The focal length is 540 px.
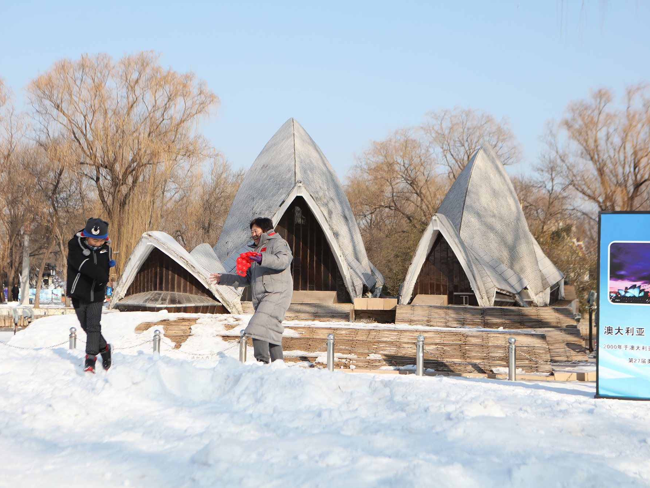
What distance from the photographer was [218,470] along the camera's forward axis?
102 inches

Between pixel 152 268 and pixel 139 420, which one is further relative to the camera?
pixel 152 268

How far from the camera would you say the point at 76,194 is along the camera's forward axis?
29812 millimetres

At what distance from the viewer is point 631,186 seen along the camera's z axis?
25.0 m

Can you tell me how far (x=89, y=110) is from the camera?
2154 centimetres

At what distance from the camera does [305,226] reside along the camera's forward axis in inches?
732

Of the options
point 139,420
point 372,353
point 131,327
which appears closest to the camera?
point 139,420

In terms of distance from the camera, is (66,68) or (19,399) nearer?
(19,399)

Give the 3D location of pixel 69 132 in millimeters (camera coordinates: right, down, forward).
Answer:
(-10278, -4491, 21758)

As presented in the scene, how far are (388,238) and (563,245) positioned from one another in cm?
927

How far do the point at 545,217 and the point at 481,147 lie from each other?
12351 millimetres

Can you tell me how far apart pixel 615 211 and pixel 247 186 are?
52.1 feet

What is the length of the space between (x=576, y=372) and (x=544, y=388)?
228 centimetres

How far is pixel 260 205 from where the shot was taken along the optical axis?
60.6 feet

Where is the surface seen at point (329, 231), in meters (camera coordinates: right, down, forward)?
(0.13, -0.39, 17.30)

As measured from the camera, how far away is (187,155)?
23.0 metres

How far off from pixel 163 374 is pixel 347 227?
49.6ft

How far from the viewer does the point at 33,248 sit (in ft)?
114

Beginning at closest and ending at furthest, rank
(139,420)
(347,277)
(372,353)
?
(139,420) < (372,353) < (347,277)

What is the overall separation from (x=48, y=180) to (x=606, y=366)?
91.8ft

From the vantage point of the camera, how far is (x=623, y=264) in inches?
210

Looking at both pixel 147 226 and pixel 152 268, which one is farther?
pixel 147 226

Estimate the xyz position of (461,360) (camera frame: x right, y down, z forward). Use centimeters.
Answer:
(216, 185, 857)
